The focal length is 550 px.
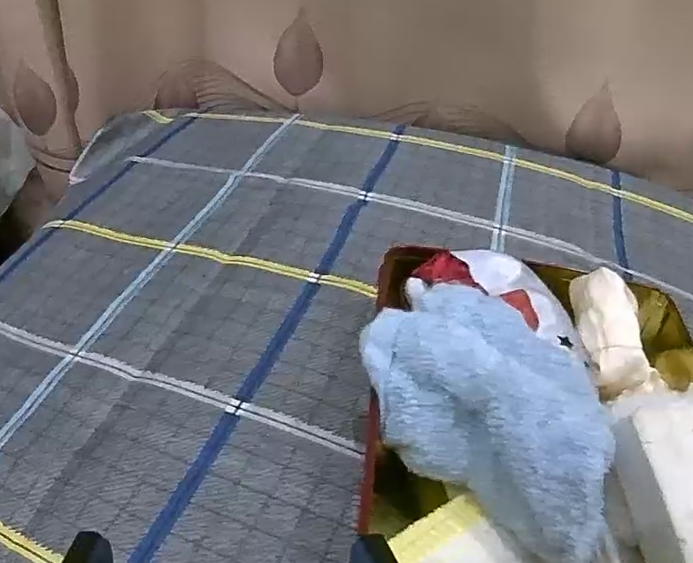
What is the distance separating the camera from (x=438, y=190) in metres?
0.43

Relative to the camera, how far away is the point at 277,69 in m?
0.53

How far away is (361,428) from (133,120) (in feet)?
1.44

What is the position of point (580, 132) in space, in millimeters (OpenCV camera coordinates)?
(219, -145, 460)

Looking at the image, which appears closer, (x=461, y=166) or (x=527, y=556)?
(x=527, y=556)

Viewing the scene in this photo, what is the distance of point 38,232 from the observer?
37.2 cm

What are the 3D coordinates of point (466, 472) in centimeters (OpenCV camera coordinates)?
(4.5, 6.5, 18.3)

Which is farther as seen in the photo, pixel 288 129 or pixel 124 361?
pixel 288 129

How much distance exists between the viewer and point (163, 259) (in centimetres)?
34.8

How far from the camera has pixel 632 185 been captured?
18.04 inches

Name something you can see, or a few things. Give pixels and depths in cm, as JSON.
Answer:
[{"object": "patterned curtain", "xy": [415, 9], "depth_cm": 44.6}, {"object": "grey plaid sheet", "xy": [149, 360], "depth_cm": 27.6}]

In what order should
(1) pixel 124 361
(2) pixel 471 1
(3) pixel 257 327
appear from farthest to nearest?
(2) pixel 471 1, (3) pixel 257 327, (1) pixel 124 361

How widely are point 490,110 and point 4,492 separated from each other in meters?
0.48

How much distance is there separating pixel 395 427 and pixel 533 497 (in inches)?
2.46

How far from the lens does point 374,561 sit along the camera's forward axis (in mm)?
100

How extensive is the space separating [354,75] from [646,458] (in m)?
0.44

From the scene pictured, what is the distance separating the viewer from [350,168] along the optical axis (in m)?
0.45

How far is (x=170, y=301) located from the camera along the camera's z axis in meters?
0.32
